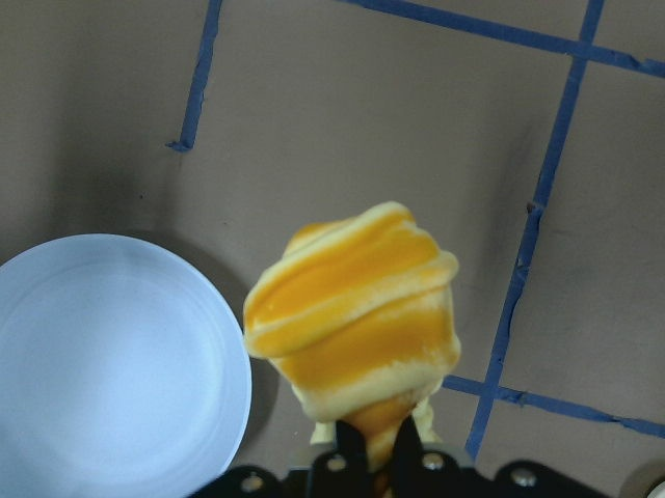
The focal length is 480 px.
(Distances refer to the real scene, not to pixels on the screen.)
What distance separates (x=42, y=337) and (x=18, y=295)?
36mm

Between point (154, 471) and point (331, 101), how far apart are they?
29.4 centimetres

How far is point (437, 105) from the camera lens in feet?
1.06

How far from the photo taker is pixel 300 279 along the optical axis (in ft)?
0.45

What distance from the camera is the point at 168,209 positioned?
335 millimetres

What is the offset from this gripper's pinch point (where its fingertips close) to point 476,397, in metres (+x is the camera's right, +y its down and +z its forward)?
(0.087, 0.048, 0.182)

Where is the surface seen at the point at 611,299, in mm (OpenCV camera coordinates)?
(189, 37, 333)

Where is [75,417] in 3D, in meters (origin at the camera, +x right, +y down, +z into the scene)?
(-0.192, 0.125, 0.349)

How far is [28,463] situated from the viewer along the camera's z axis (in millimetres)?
346

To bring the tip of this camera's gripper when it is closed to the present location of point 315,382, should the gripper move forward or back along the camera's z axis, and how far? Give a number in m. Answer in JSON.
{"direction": "back", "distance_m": 0.028}

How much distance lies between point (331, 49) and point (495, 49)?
0.356ft

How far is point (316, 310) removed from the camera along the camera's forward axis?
5.12 inches

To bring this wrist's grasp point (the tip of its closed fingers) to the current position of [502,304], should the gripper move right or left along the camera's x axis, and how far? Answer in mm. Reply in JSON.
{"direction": "right", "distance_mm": 103}

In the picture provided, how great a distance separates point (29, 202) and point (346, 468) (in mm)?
325

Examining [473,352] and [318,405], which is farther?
[473,352]

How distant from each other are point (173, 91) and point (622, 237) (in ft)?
1.06

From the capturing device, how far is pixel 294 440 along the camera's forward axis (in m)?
0.35

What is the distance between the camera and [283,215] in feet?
1.09

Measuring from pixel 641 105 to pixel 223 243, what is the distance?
11.74 inches

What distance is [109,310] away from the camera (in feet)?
1.11

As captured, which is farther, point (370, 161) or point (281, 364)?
point (370, 161)

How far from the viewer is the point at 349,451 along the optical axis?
4.75 inches

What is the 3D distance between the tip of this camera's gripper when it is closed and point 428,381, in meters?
0.04

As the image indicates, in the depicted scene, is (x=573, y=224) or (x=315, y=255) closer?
(x=315, y=255)

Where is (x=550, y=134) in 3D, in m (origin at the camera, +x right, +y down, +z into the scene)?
(0.142, -0.075, 0.323)
